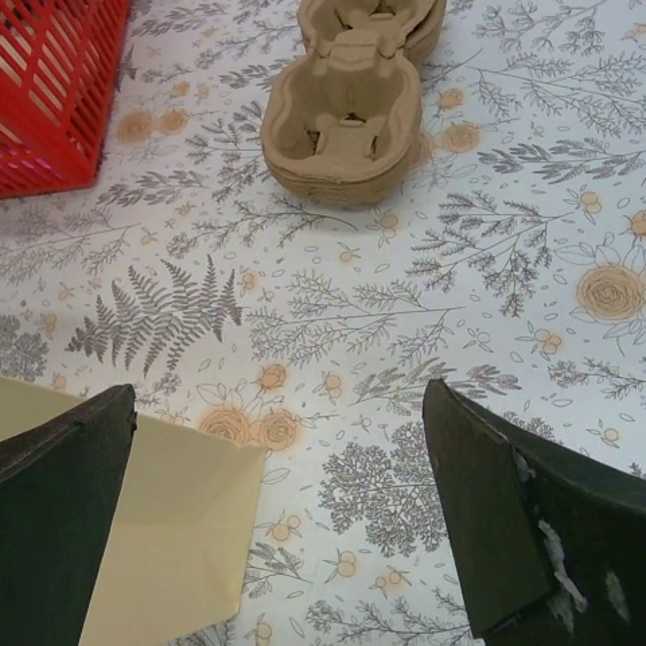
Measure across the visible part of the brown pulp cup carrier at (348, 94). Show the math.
Real span ≈ 10.7 cm
Endpoints: (274, 81), (420, 107)
Apparent span = √((420 − 274)² + (107 − 81)²) = 148 px
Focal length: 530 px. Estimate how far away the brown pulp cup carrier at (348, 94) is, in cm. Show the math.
Depth = focal length × real span ÷ apparent span = 530 × 10.7 ÷ 148 = 38.3 cm
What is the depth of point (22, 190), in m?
0.50
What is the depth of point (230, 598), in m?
0.33
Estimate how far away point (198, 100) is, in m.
0.50
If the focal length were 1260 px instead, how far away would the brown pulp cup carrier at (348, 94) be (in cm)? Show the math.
Depth = focal length × real span ÷ apparent span = 1260 × 10.7 ÷ 148 = 91.1 cm
